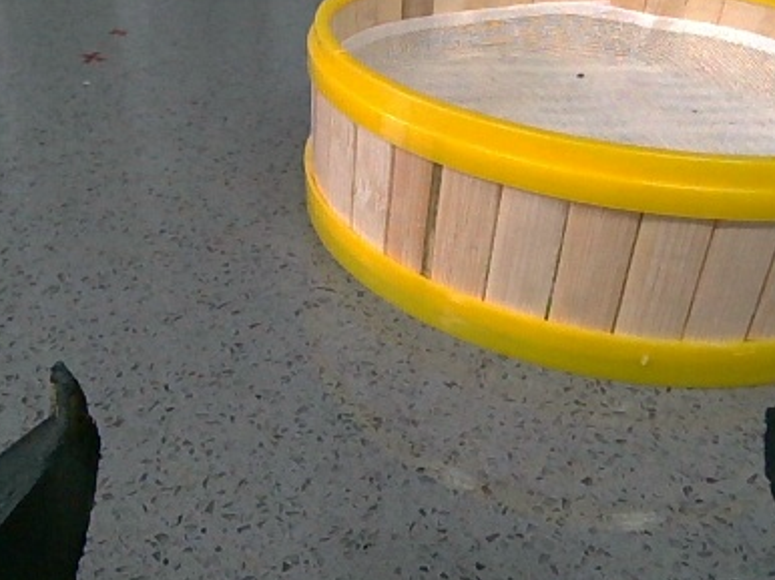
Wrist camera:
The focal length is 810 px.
Would you say the yellow-rimmed wooden steamer basket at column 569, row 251 is left or right of the gripper? -> Going by the photo, right.
How far does the hand have to reach forward to get level with the yellow-rimmed wooden steamer basket? Report lengths in mm. Roughly is fine. -> 100 mm.
